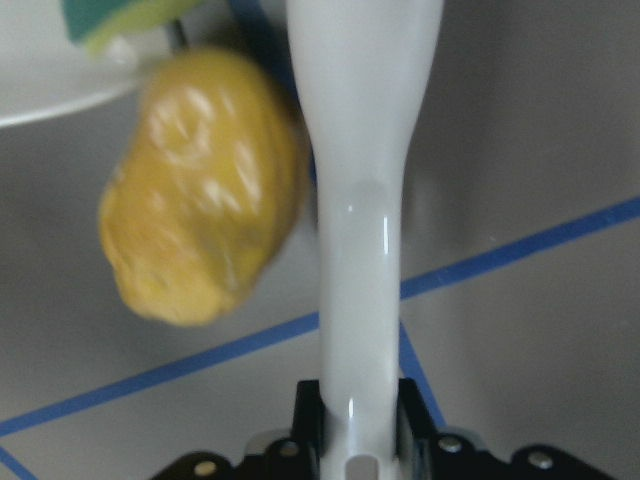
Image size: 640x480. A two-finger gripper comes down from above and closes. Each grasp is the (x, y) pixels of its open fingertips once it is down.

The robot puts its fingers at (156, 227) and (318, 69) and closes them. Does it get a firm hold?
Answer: No

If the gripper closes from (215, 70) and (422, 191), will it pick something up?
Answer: No

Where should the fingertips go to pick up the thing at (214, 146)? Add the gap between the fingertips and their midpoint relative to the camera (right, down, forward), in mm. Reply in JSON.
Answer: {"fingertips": [[106, 132], [317, 234]], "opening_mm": 84, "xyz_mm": [-40, -19, 172]}

